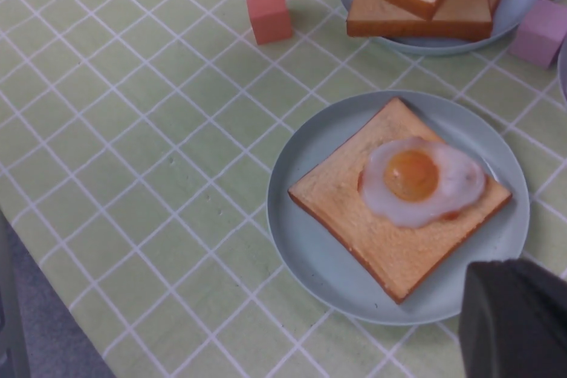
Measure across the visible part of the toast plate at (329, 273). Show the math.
Physical size ~ 18.4 cm
Edges: (306, 289), (483, 121)
Size in the image = sqrt((483 - 306)**2 + (289 - 121)**2) = 244 px
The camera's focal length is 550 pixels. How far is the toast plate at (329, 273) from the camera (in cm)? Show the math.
Depth = focal length * physical size / size in the image = 550 * 18.4 / 244 = 41.5 cm
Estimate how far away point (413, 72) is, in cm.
46.9
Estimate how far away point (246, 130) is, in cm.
46.7
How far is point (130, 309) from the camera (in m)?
0.41
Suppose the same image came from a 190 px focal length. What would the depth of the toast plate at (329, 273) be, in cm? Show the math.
Depth = focal length * physical size / size in the image = 190 * 18.4 / 244 = 14.3 cm
